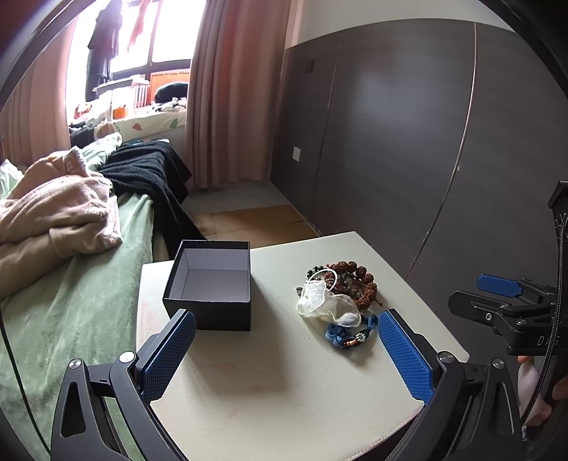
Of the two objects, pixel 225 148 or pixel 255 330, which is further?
pixel 225 148

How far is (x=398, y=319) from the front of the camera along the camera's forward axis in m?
0.091

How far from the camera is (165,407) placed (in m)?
0.159

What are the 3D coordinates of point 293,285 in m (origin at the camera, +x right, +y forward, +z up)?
(0.013, 0.337, -0.061)

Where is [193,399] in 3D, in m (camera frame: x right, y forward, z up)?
(-0.098, 0.176, -0.163)

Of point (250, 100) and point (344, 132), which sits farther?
point (250, 100)

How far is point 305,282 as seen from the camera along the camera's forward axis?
34.0 centimetres

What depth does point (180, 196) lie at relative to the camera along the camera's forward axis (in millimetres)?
1070

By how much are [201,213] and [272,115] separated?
35.38 inches

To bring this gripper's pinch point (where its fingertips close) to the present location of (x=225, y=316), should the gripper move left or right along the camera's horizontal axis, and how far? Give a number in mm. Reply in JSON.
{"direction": "left", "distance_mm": 69}

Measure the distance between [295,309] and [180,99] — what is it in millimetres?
1696

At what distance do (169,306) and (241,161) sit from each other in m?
1.551

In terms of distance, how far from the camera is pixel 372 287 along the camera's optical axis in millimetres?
315

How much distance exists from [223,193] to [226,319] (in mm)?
1483

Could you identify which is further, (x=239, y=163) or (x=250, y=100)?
(x=239, y=163)

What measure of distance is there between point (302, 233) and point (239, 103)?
1.028 metres

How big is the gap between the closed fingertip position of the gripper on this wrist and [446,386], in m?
0.101

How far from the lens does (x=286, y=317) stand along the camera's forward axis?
0.288 metres

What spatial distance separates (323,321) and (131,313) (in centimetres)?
28.4

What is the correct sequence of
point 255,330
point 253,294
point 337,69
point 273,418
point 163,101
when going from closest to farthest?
point 273,418, point 255,330, point 253,294, point 337,69, point 163,101

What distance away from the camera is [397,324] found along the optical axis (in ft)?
0.289

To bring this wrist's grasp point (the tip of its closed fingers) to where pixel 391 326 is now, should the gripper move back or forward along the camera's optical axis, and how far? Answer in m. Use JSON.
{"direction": "back", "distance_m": 0.039}

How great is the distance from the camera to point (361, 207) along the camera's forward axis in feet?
2.973

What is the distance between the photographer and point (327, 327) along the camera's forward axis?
28.0cm

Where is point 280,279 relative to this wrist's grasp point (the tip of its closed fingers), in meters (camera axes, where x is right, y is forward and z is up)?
(-0.008, 0.213, -0.018)

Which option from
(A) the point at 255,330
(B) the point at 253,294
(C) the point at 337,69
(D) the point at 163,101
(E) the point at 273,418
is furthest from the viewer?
(D) the point at 163,101

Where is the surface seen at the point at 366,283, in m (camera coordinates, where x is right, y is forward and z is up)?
(0.130, 0.329, -0.058)
